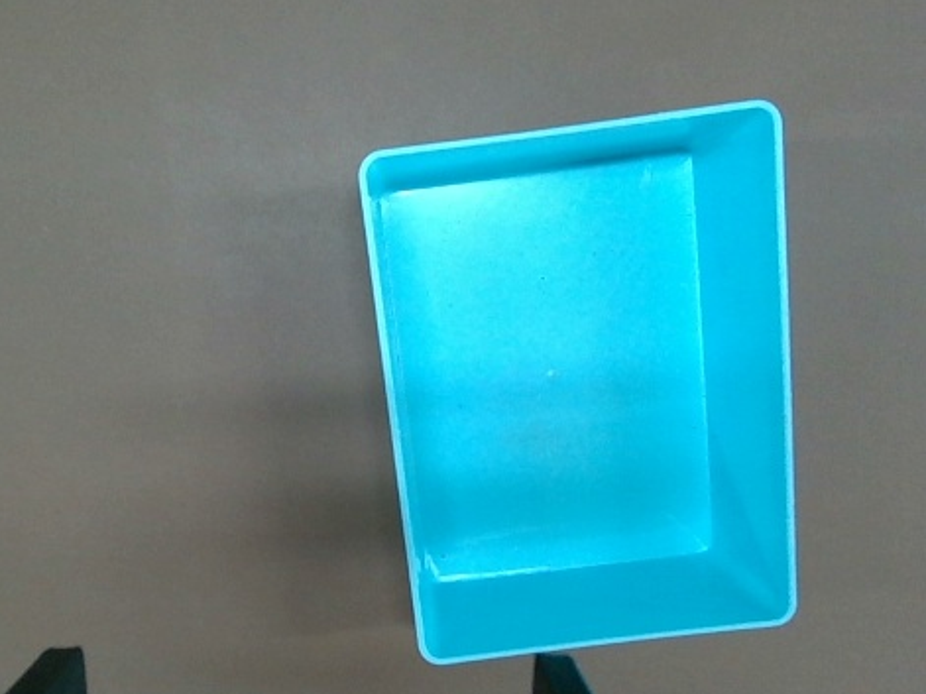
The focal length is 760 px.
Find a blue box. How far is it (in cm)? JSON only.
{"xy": [582, 309], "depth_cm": 54.1}
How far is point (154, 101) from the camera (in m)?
0.519
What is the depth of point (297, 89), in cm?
51.7
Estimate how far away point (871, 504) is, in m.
0.564
